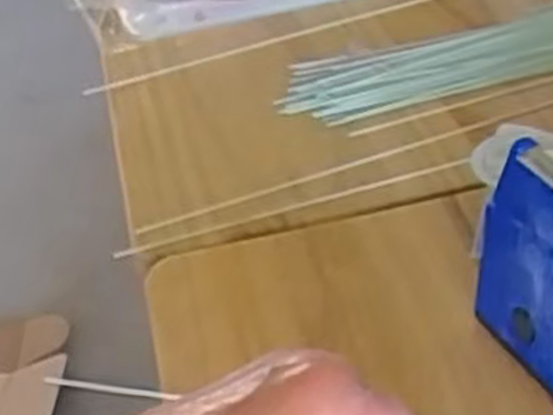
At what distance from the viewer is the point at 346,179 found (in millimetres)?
534

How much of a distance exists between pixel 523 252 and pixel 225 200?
195 millimetres

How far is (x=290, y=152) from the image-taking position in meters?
0.559

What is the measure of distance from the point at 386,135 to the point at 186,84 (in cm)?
14.5

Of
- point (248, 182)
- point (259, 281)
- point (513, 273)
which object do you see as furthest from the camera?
point (248, 182)

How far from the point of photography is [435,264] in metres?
0.465

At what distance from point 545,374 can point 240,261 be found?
0.161 metres

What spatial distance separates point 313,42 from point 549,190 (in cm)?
33.2

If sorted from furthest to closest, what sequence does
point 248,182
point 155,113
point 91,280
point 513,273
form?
1. point 91,280
2. point 155,113
3. point 248,182
4. point 513,273

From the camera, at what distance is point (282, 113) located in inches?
23.13

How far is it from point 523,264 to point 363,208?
0.140m

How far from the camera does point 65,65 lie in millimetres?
1738

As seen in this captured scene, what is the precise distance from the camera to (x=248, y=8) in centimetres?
69.6

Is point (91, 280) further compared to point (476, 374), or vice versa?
point (91, 280)

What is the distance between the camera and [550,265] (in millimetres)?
363

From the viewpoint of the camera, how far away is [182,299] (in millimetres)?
468

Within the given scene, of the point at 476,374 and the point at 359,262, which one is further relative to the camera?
the point at 359,262

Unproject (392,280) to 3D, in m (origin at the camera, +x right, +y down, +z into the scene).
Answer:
(0.054, 0.034, 0.460)

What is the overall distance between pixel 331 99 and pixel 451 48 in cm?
8.6

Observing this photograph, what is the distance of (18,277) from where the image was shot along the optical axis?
1.361 m

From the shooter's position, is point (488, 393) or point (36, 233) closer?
point (488, 393)

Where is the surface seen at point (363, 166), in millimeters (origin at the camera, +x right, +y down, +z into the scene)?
(47, -22, 538)

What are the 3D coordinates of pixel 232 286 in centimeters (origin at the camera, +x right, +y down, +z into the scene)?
(-2.0, 3.6, 47.1)
